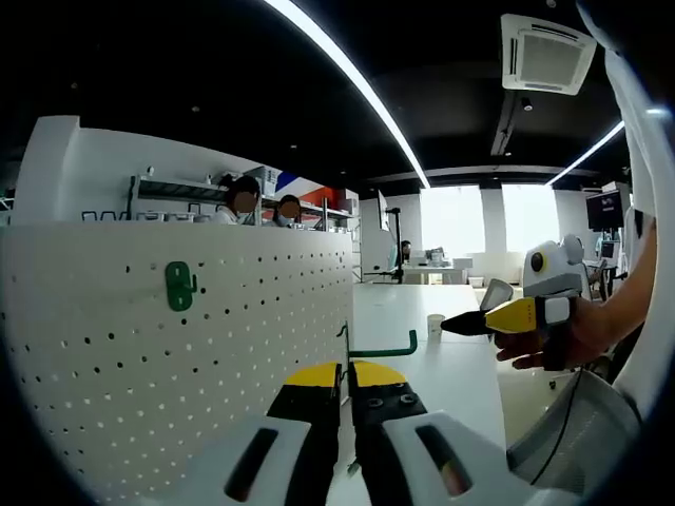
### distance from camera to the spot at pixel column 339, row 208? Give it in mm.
4502 millimetres

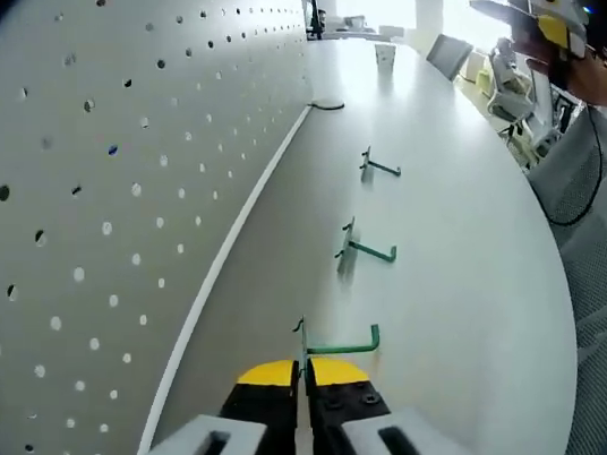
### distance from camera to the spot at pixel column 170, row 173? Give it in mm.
123 millimetres

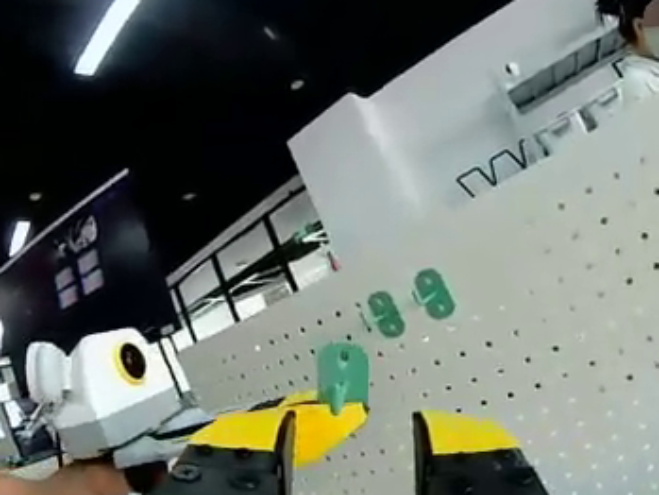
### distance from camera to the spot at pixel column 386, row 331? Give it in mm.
366 millimetres

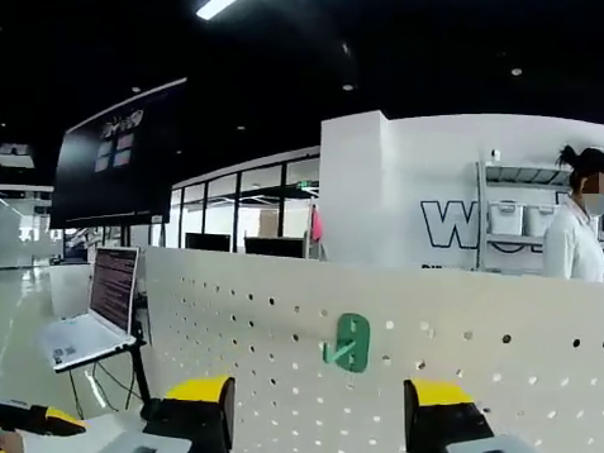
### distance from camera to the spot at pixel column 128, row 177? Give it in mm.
538 millimetres

